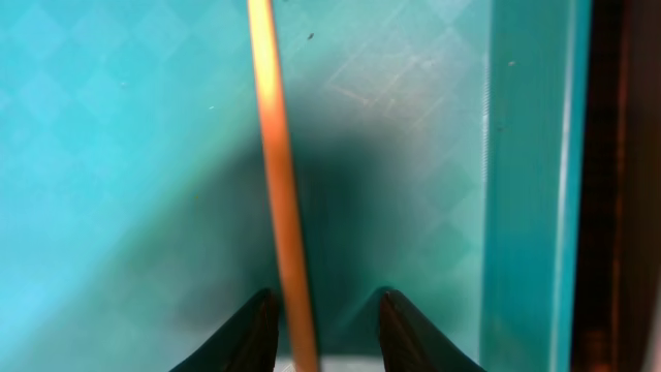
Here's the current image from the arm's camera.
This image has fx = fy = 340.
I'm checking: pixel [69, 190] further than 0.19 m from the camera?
nope

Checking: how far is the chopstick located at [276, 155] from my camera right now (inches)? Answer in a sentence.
The depth of the chopstick located at [276, 155] is 3.6 in.

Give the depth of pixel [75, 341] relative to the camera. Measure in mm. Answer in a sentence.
The range from the camera to pixel [75, 341] is 101 mm.

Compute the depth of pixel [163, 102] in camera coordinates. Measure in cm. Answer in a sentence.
In this image, the depth of pixel [163, 102] is roughly 9.5 cm.

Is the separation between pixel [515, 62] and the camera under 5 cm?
nope

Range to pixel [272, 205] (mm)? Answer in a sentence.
The camera sees pixel [272, 205] at a depth of 95 mm.

